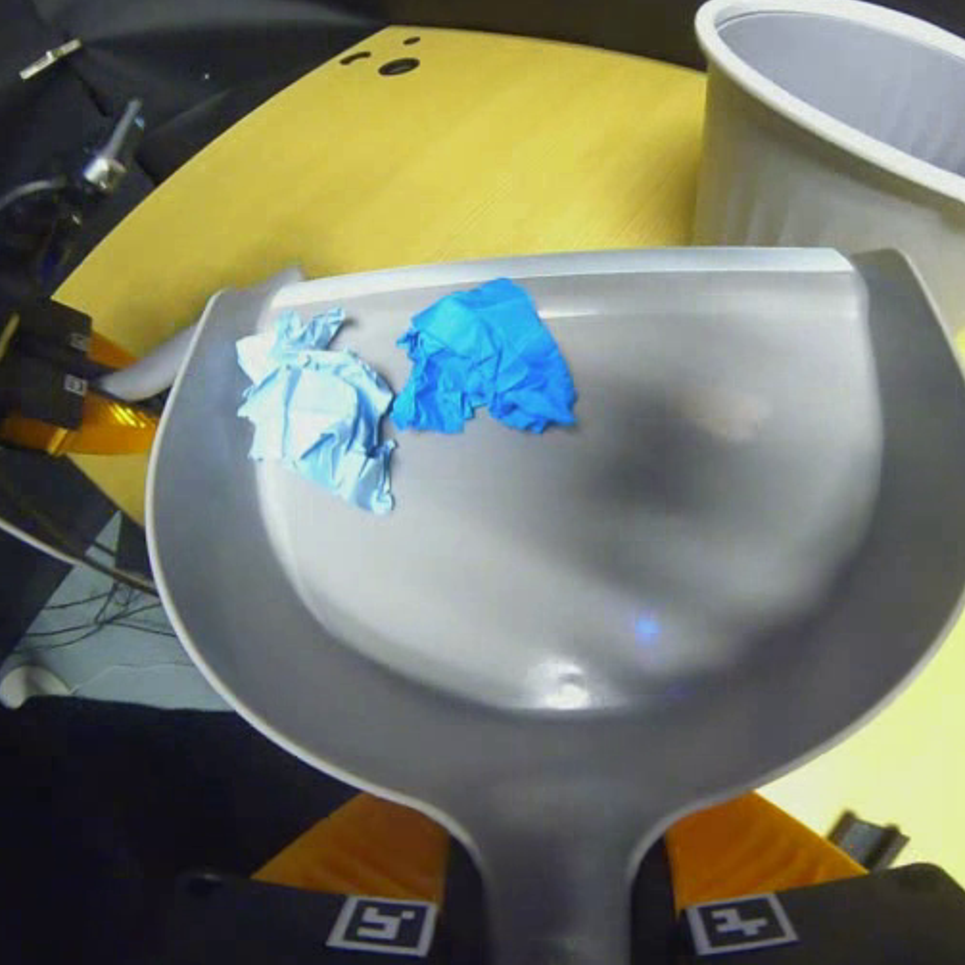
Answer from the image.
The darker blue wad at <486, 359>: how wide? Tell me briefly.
Just about 0.044 m.

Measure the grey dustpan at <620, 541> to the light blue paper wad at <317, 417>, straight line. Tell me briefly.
approx 0.092 m

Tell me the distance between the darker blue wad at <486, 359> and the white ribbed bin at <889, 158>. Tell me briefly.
Somewhere around 0.134 m.

